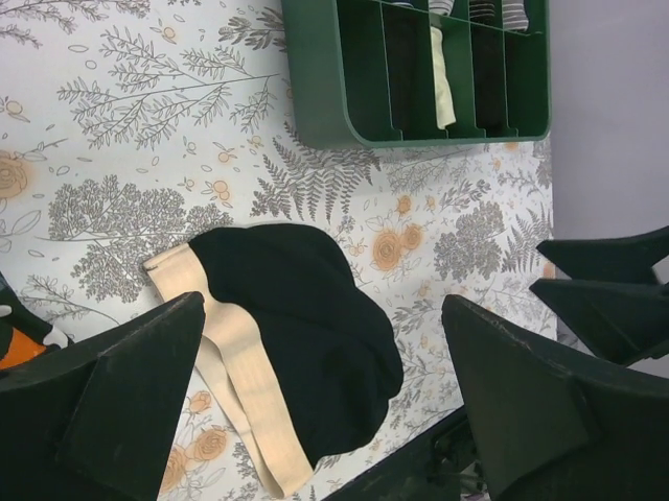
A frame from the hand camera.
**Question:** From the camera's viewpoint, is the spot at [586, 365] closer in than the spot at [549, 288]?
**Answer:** yes

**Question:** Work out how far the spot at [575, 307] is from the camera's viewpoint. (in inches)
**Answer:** 11.8 inches

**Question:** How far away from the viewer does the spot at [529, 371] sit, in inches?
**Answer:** 3.4 inches

